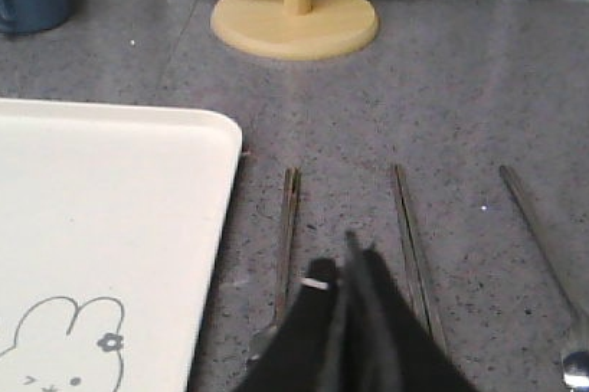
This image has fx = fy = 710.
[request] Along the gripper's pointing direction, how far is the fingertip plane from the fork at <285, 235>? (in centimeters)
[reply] About 25.3 cm, forward only.
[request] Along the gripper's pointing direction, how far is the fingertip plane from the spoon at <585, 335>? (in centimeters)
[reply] About 19.4 cm, forward only.
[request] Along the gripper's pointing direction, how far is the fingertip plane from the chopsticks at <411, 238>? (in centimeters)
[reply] About 25.4 cm, forward only.
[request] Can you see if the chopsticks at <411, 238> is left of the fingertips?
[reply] no
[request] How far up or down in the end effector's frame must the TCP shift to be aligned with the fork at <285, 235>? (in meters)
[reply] The TCP, moving up or down in the gripper's frame to center on the fork at <285, 235>, needs to go 0.133 m down.
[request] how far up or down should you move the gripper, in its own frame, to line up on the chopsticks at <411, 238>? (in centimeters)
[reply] It's 13.5 cm down in the gripper's frame.
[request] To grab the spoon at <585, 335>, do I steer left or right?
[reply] From what I can see, right.
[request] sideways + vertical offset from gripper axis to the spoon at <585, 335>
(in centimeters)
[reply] Move 11.9 cm to the right and 15.3 cm down.
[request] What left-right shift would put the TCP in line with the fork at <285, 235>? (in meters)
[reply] That's 0.033 m to the left.
